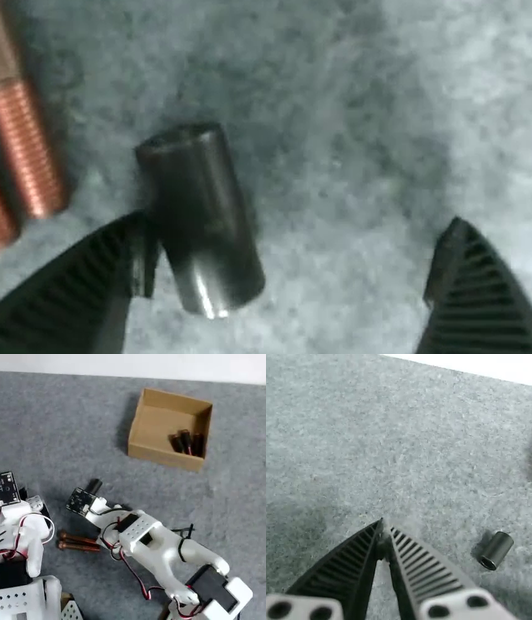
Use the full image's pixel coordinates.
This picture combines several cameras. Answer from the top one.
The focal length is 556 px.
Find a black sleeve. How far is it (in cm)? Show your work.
Pixel: (199, 219)
Endpoints: (169, 128), (231, 311)
Span in pixels = √((231 - 169)² + (311 - 128)²) = 193 px
Actual span ≈ 3.8 cm
Distance from the camera = focal length × actual span / span in pixels = 556 × 3.8 / 193 = 10.9 cm
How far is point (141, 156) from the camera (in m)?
0.109
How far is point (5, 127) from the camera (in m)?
0.107
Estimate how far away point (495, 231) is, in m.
0.127
